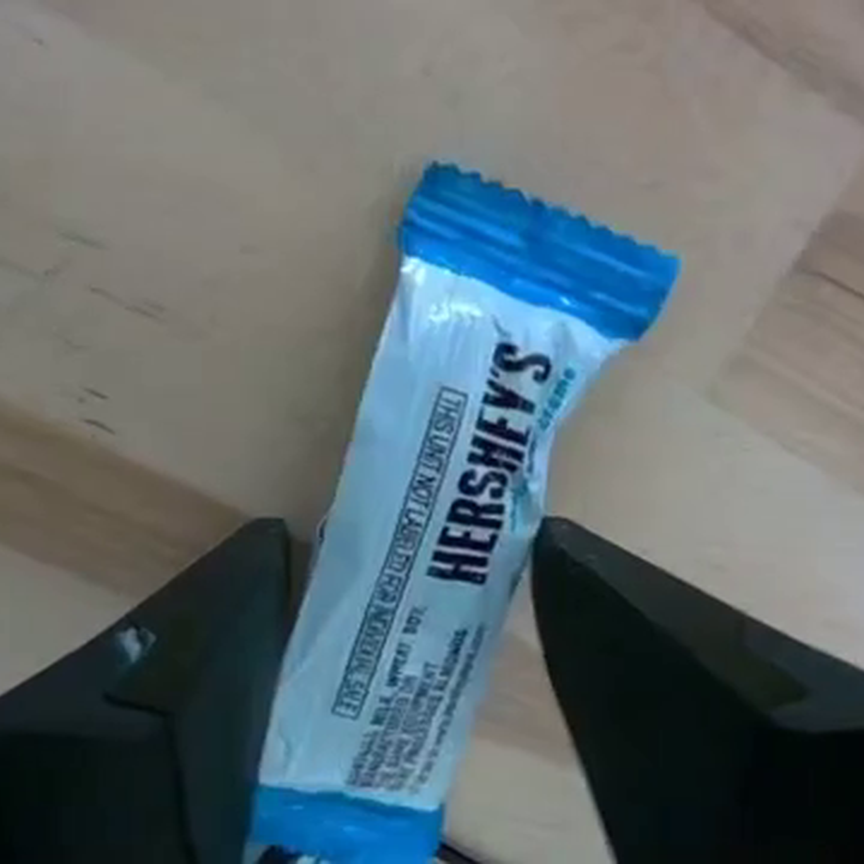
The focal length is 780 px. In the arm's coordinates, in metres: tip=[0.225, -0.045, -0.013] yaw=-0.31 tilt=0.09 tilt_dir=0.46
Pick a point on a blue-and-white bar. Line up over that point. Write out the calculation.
Blue-and-white bar: at (457, 490)
Where the gripper would land: (426, 562)
Error right in the image ≈ 0.002 m
Error up in the image ≈ 0.014 m
Image right, in the arm's axes = (cos(yaw), sin(yaw)) = (cos(-0.31), sin(-0.31)) = (0.952, -0.305)
Image up, in the arm's axes = (-sin(yaw), cos(yaw)) = (0.305, 0.952)
Move = error right · image right + error up · image up = 0.002 · (0.952, -0.305) + 0.014 · (0.305, 0.952) = (0.006, 0.013) m
Goal = tip + move = (0.225, -0.045) + (0.006, 0.013) = (0.231, -0.032) m
Length of the move = √(0.006² + 0.013²) = 0.014 m
Lined up before the move (within 0.02 m)? 0.014 < 0.02, so yes
